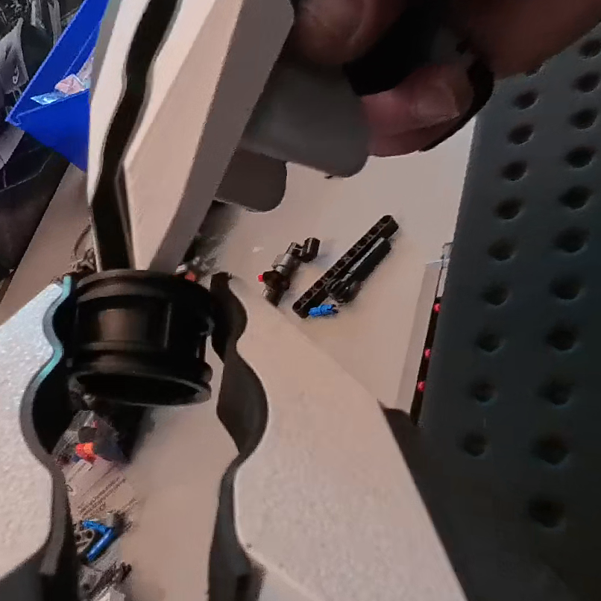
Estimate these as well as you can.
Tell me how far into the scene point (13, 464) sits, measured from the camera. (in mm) It's 74mm away.
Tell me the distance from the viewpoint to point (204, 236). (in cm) About 45cm from the camera.
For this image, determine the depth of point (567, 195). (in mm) About 281mm from the camera.
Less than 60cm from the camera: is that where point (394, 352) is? yes
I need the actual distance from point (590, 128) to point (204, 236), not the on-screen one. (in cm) roughly 25cm
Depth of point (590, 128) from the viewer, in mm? Estimated at 295mm.
